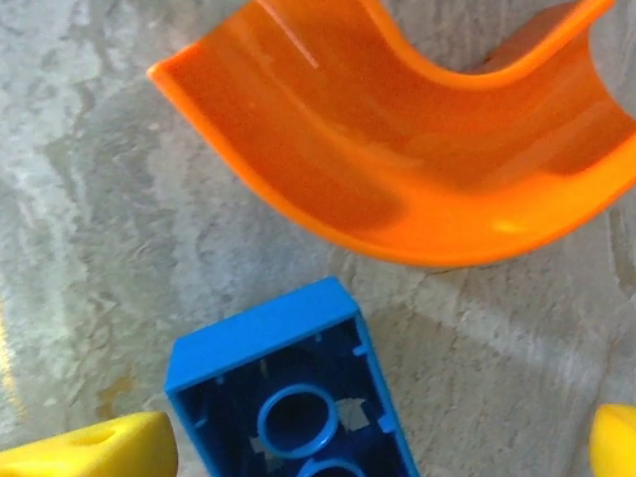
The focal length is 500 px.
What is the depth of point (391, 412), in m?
0.086
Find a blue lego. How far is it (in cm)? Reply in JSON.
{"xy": [276, 389], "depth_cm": 8.2}
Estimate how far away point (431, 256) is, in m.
0.084
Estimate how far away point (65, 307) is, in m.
0.089
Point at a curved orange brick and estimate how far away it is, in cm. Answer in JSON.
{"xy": [408, 160], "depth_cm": 9.3}
